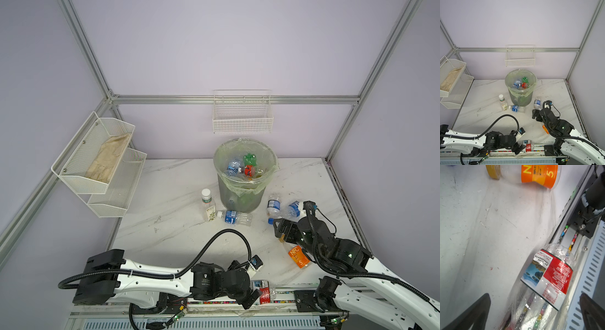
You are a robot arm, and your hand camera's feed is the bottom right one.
> How much space is there between your fingertips and the crushed red-label bottle at pixel (549, 276)?
2.1 inches.
